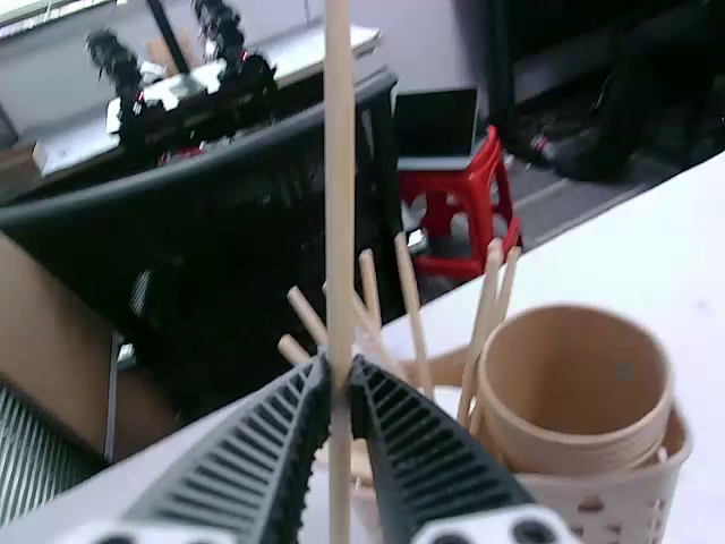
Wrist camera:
depth excess of the spot at [475, 142] over the spot at [239, 42] - 0.3 meters
farther from lens, the spot at [586, 100] or the spot at [219, 87] - the spot at [586, 100]
camera-to-spot at [472, 224] distance - 1.4 meters
distance camera to the spot at [227, 48] - 1.0 meters
the spot at [614, 116] distance to camera - 1.7 meters
